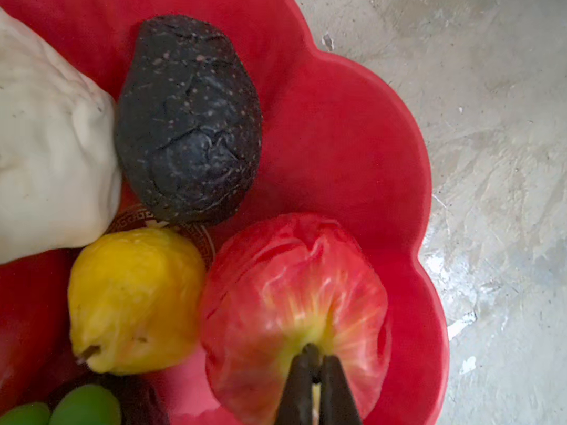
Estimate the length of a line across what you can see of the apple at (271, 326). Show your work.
Actual size ≈ 5.8 cm
Endpoints: (202, 342), (387, 302)
Size in pixels = √((387 − 202)² + (342 − 302)²) = 189 px
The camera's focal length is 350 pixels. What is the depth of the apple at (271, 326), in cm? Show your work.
Depth = focal length × actual size / size in pixels = 350 × 5.8 / 189 = 10.7 cm
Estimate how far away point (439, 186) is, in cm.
20.0
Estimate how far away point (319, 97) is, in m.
0.154
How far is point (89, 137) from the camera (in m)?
0.126
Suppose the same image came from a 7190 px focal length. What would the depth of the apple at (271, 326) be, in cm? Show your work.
Depth = focal length × actual size / size in pixels = 7190 × 5.8 / 189 = 220.6 cm
